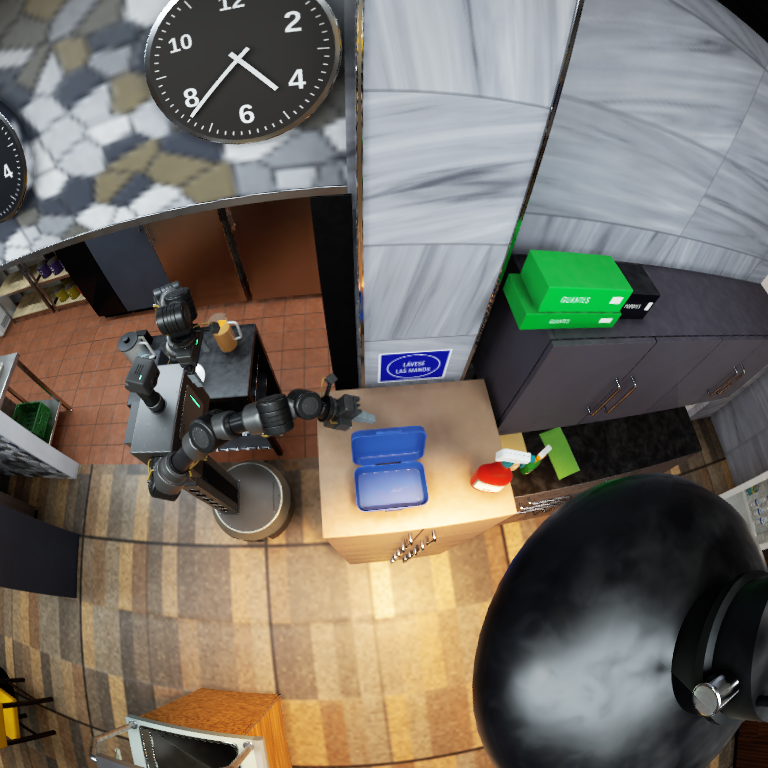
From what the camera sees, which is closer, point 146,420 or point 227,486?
point 146,420

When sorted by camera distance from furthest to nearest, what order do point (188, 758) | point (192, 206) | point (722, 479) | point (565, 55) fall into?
point (722, 479)
point (188, 758)
point (192, 206)
point (565, 55)

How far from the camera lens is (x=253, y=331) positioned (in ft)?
6.862

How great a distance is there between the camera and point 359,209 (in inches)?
26.92

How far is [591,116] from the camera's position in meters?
0.627

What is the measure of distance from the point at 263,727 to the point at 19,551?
1918mm

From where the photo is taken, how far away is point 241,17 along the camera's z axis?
391 mm

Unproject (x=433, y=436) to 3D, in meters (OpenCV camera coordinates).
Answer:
(0.160, 0.169, 1.194)

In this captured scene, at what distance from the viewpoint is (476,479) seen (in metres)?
1.048

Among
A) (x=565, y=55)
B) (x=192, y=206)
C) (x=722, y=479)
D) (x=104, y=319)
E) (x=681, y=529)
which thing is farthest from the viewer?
(x=104, y=319)

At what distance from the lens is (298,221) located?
105.97 inches

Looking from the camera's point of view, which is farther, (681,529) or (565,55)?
(565,55)

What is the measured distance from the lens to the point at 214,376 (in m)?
1.926

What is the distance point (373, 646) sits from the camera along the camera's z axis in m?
1.986

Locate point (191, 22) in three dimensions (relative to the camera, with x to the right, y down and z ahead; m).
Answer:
(-0.337, -0.632, 0.372)

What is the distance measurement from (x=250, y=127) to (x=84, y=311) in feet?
14.027

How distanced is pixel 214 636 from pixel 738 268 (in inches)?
141.07

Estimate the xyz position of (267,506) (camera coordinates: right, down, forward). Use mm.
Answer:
(-734, 772, 2201)

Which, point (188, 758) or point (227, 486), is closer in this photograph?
point (188, 758)

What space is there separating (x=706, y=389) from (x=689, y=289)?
0.582 metres

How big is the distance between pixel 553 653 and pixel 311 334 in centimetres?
318.4

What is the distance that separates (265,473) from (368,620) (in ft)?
3.857

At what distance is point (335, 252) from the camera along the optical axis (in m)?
0.952
